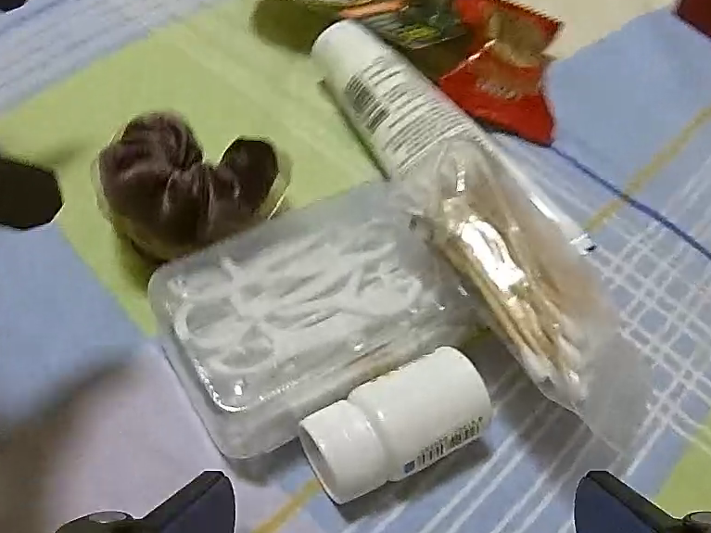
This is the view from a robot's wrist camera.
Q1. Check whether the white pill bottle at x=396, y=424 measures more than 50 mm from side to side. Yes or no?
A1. No

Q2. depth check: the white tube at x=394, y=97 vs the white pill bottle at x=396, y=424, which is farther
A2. That would be the white tube.

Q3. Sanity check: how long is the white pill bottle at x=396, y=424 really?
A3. That's around 5.0 cm.

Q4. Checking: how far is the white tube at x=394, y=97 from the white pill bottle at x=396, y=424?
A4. Looks like 12.9 cm.

